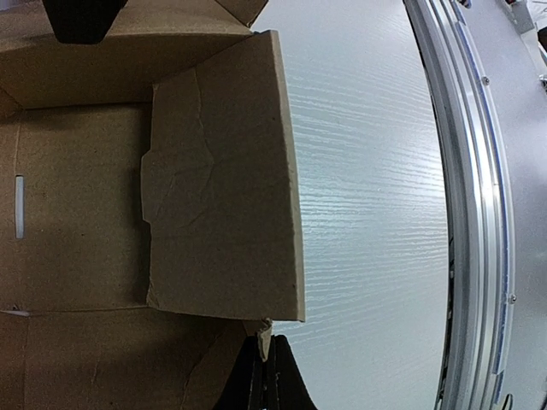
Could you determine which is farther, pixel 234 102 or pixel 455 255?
pixel 455 255

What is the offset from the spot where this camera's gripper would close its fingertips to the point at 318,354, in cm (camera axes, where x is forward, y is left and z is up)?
(5.8, -3.1, -3.7)

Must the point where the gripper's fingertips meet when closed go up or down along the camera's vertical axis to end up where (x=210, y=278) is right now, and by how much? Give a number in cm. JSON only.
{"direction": "up", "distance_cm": 2.7}

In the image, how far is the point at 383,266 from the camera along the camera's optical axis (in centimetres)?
17.4

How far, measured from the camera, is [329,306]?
0.157 metres

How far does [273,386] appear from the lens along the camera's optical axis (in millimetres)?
67

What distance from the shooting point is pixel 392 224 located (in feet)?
0.595

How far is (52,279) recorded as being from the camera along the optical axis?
10.3 centimetres

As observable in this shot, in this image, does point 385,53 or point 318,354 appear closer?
point 318,354

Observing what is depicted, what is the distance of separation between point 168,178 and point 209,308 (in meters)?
0.050

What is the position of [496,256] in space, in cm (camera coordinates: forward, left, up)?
(21.5, -22.2, -5.4)

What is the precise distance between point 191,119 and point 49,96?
7.1 cm

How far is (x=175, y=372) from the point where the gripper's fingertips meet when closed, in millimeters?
52

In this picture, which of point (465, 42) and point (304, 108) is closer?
point (304, 108)

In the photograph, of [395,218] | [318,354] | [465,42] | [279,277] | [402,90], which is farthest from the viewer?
[465,42]

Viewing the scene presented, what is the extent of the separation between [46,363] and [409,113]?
11.09 inches

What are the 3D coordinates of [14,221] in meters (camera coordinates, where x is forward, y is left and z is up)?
(0.099, 0.115, -0.010)

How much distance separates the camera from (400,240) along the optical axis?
18.3cm

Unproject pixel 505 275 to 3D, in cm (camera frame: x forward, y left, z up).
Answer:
(21.7, -24.2, -7.6)

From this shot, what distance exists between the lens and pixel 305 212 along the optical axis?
159mm

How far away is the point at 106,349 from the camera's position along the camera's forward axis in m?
0.106

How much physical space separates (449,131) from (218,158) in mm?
229

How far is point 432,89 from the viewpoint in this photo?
0.737 feet

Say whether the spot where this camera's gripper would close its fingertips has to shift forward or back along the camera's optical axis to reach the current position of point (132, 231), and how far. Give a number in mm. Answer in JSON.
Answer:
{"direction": "forward", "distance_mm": 26}

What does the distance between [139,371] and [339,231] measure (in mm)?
130

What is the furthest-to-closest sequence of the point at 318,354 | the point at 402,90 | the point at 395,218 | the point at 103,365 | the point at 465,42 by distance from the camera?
the point at 465,42 > the point at 402,90 > the point at 395,218 > the point at 318,354 > the point at 103,365

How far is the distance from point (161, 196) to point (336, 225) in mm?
100
